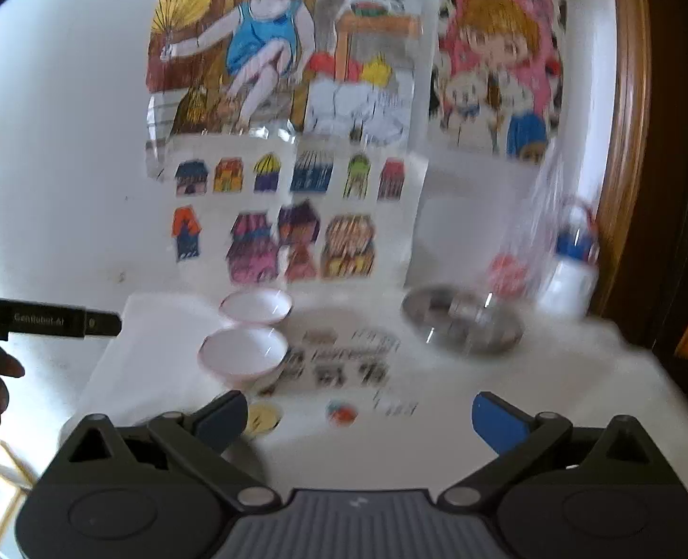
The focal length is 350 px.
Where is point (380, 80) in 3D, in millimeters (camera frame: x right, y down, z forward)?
(47, -282, 440)

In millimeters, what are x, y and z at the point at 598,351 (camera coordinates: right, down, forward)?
(385, 101, 423)

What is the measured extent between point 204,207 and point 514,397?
47.0 centimetres

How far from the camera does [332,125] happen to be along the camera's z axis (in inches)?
18.04

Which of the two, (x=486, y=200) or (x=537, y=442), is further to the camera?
(x=486, y=200)

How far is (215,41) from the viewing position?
36.9cm

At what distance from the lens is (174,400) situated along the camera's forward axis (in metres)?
0.31

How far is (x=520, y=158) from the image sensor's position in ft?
1.73

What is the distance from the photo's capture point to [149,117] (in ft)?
1.30

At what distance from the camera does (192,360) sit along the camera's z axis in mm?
369

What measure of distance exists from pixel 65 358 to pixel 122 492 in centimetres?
68.3

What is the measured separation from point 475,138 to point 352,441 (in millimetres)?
469

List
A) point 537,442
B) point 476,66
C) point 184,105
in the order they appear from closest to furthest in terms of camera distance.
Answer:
point 537,442 < point 184,105 < point 476,66

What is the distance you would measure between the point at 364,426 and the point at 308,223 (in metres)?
0.31

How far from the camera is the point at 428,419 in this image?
31.3 cm

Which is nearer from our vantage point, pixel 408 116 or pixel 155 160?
pixel 155 160

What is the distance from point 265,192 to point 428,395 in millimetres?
340

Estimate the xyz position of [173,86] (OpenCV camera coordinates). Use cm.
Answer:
(-23.1, -26.5, 38.3)

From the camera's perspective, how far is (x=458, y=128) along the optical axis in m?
0.49

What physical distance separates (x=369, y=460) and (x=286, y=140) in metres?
0.40

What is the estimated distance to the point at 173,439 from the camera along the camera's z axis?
7.1cm

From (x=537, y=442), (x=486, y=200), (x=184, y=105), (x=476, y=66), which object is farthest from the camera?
(x=486, y=200)
